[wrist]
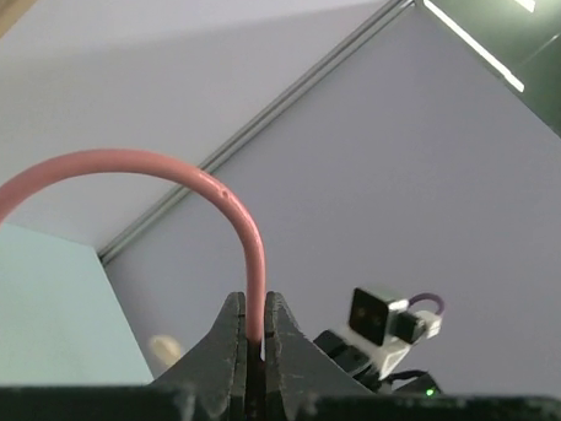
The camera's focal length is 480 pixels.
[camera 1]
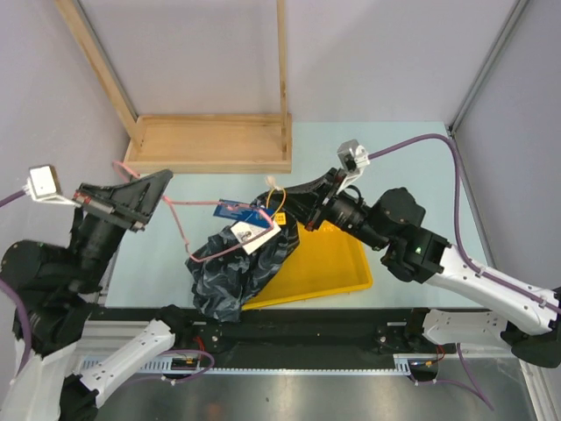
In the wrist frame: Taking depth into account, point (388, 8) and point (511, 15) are 37.1 inches apart.
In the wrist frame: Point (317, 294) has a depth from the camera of 40.5 inches.
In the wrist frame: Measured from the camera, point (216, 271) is 43.9 inches away.
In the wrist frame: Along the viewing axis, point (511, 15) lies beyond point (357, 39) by 26.9 inches.
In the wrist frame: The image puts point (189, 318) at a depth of 43.4 inches.
